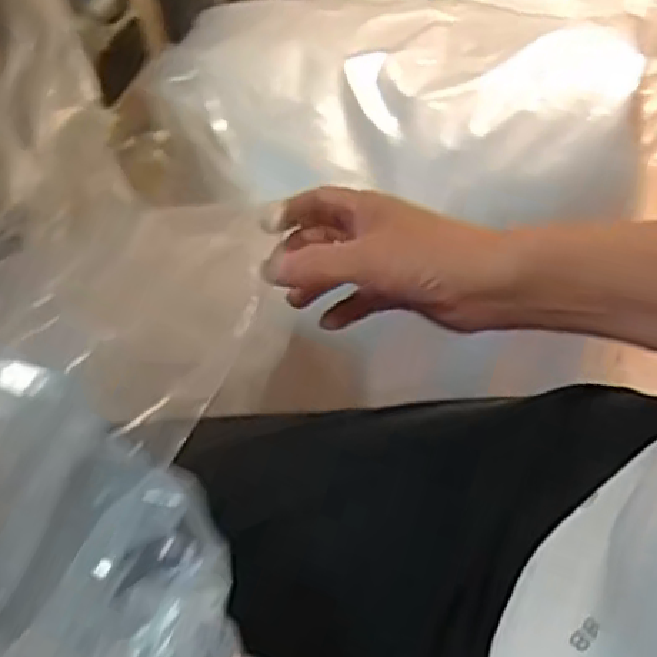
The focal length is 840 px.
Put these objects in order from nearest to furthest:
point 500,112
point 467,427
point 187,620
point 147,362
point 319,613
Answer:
1. point 187,620
2. point 319,613
3. point 467,427
4. point 147,362
5. point 500,112

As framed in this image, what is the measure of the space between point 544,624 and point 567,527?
0.131 feet

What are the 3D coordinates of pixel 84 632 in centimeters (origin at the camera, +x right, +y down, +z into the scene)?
(-8.5, 10.6, 29.9)

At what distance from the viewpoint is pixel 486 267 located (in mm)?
427

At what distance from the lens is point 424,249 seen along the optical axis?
43.8 centimetres

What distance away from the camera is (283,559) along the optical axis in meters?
0.439

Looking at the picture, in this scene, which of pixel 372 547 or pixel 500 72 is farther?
pixel 500 72

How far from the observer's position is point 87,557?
307 millimetres

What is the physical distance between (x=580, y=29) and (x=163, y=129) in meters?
0.497

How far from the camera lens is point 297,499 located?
450 mm

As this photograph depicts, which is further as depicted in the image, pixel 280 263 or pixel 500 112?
pixel 500 112

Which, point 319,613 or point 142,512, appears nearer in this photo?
point 142,512

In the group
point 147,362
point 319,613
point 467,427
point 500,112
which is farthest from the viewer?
point 500,112

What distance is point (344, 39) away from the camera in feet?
3.414

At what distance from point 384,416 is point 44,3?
0.356 m

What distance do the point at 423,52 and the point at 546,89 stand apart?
0.179 meters

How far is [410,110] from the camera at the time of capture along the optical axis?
93.3 centimetres

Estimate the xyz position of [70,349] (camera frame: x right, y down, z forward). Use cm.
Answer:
(-17.7, 1.4, 58.0)

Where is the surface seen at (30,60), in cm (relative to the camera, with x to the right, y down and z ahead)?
(-18.8, -16.9, 52.4)

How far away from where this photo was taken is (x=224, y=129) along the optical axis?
0.892 meters

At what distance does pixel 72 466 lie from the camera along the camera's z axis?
312 millimetres

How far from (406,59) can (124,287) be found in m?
0.523

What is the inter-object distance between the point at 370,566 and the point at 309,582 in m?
0.033
